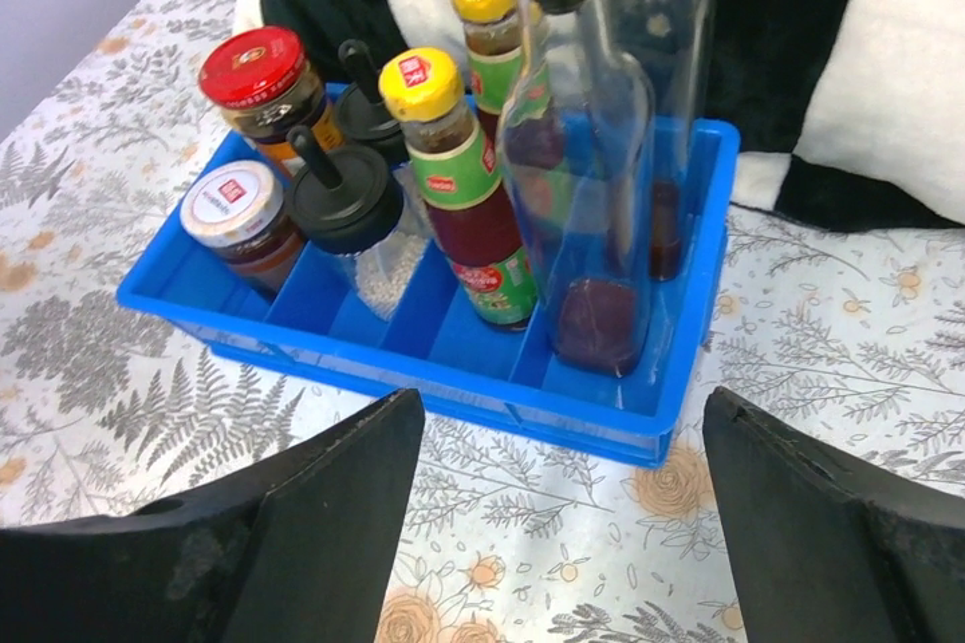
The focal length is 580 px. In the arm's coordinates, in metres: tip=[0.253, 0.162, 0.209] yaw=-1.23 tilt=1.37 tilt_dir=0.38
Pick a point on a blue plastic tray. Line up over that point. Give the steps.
Blue plastic tray: pixel (618, 425)
Spot straight below the gripper: (621, 529)
Error right in the image ≈ 0.007 m
Error up in the image ≈ 0.034 m
Image right, in the arm's axes = (cos(yaw), sin(yaw)) = (cos(-1.23), sin(-1.23)) = (0.334, -0.942)
Image up, in the arm's axes = (-sin(yaw), cos(yaw)) = (0.942, 0.334)
Move = error right × image right + error up × image up = 0.007 × (0.334, -0.942) + 0.034 × (0.942, 0.334) = (0.034, 0.005) m
Goal = tip + move = (0.253, 0.162) + (0.034, 0.005) = (0.287, 0.167) m
Distance to move = √(0.034² + 0.005²) = 0.034 m
Already lined up (within 0.02 m)? 0.034 ≥ 0.02, so no
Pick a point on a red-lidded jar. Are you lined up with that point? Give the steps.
Red-lidded jar: pixel (259, 81)
Spot straight below the gripper: (621, 529)
Error right in the image ≈ -0.189 m
Error up in the image ≈ 0.232 m
Image right, in the arm's axes = (cos(yaw), sin(yaw)) = (cos(-1.23), sin(-1.23)) = (0.334, -0.942)
Image up, in the arm's axes = (-sin(yaw), cos(yaw)) = (0.942, 0.334)
Move = error right × image right + error up × image up = -0.189 × (0.334, -0.942) + 0.232 × (0.942, 0.334) = (0.155, 0.256) m
Goal = tip + move = (0.253, 0.162) + (0.155, 0.256) = (0.408, 0.418) m
Distance to move = √(0.155² + 0.256²) = 0.299 m
Lined up (within 0.02 m)? 0.299 ≥ 0.02, so no
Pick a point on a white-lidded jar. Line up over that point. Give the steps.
White-lidded jar: pixel (236, 220)
Spot straight below the gripper: (621, 529)
Error right in the image ≈ -0.213 m
Error up in the image ≈ 0.163 m
Image right, in the arm's axes = (cos(yaw), sin(yaw)) = (cos(-1.23), sin(-1.23)) = (0.334, -0.942)
Image up, in the arm's axes = (-sin(yaw), cos(yaw)) = (0.942, 0.334)
Move = error right × image right + error up × image up = -0.213 × (0.334, -0.942) + 0.163 × (0.942, 0.334) = (0.082, 0.255) m
Goal = tip + move = (0.253, 0.162) + (0.082, 0.255) = (0.335, 0.417) m
Distance to move = √(0.082² + 0.255²) = 0.268 m
Already lined up (within 0.02 m)? 0.268 ≥ 0.02, so no
